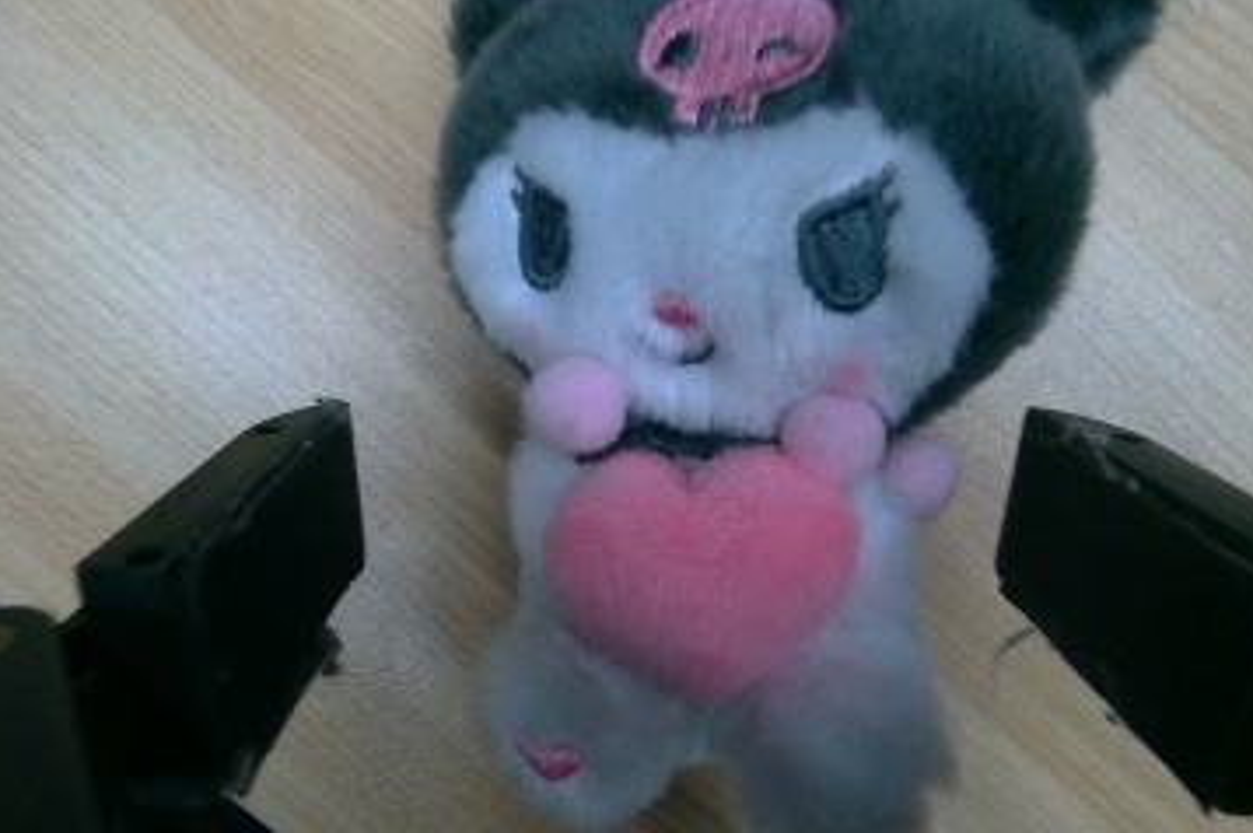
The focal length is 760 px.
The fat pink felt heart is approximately 0.027 metres in width.
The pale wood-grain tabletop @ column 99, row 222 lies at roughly 0.118 metres from the camera.
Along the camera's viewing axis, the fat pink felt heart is 0.071 metres out.
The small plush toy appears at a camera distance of 0.074 metres.
